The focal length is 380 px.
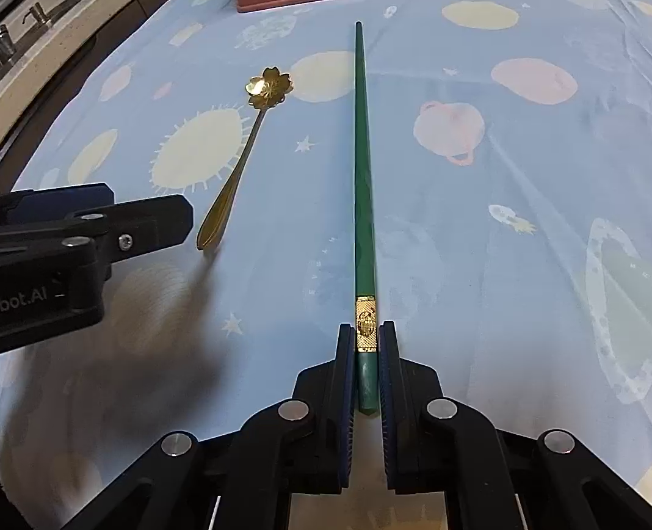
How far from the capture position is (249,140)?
0.193 m

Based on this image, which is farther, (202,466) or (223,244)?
(223,244)

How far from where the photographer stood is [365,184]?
0.510 ft

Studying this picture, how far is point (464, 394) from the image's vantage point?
0.114 metres

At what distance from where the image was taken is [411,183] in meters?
0.155

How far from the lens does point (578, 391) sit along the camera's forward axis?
0.336ft

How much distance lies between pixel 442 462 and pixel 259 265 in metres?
0.112

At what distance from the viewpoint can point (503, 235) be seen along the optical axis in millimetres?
135

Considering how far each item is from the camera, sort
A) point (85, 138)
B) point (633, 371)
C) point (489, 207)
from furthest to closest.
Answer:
point (85, 138) → point (489, 207) → point (633, 371)

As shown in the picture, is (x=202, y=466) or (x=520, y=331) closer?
(x=202, y=466)

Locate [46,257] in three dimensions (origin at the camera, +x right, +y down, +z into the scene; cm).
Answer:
(-6.2, 0.0, 6.7)

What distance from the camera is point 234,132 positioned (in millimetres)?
200

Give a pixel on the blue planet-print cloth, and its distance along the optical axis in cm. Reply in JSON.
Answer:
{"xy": [579, 212], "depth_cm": 12.9}

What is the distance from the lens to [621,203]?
0.124m

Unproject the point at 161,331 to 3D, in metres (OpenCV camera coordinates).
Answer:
(-0.073, 0.030, 0.155)

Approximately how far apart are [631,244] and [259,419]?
5.83 inches

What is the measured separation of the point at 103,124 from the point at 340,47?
0.647 ft

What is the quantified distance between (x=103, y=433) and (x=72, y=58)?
1.516ft

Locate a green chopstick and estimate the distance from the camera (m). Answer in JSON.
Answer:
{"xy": [362, 174], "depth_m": 0.158}

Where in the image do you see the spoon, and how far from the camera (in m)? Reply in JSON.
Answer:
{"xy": [243, 150], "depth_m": 0.191}
